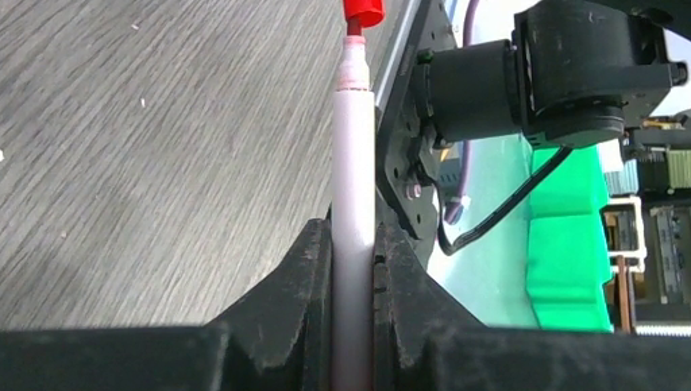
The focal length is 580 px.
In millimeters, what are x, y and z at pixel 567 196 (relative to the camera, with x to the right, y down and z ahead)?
(269, 0, 700)

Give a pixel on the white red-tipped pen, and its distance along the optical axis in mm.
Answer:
(352,177), 123 mm

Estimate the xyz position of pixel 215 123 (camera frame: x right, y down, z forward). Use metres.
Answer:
(-0.047, -0.026, 0.209)

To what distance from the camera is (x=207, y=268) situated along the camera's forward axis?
7.85 inches

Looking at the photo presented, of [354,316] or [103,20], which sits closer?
[354,316]

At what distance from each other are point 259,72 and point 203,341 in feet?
0.699

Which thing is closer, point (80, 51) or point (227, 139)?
point (80, 51)

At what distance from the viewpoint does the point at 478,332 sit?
3.4cm

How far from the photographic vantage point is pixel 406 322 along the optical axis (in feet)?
0.266

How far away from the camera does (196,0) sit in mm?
206

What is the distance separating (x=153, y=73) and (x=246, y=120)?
0.159 feet

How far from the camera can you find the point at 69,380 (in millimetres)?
33

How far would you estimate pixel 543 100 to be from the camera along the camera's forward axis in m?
0.325

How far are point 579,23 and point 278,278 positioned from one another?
276 millimetres

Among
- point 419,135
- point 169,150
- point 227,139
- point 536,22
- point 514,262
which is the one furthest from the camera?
point 514,262

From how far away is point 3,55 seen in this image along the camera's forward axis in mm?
140

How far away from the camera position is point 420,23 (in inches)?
15.94

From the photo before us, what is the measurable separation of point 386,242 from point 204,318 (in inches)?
3.84
